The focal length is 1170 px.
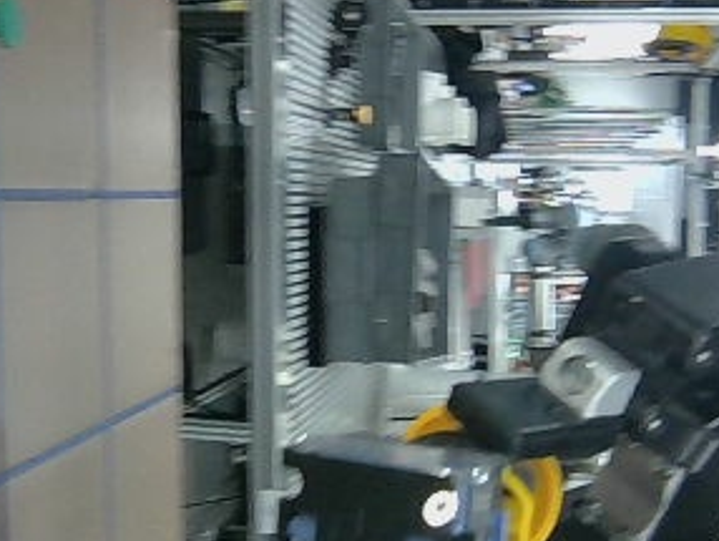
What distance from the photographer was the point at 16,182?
1.000 metres

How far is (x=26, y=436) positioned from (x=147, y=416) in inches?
12.12

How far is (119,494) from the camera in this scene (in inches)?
49.35

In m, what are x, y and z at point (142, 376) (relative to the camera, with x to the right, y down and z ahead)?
(-0.248, 0.121, 1.315)

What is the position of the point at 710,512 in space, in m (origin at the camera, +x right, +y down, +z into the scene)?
(0.098, 0.068, 0.331)

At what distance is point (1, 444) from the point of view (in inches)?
38.79

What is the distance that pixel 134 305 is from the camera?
129.1 cm

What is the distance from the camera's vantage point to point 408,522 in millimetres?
263

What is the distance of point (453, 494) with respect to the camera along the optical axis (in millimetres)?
261

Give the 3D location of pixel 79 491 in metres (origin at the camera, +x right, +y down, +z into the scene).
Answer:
(-0.281, 0.222, 1.147)

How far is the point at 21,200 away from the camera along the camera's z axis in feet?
3.325

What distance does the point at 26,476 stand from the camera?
103.3cm

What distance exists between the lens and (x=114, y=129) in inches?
48.10
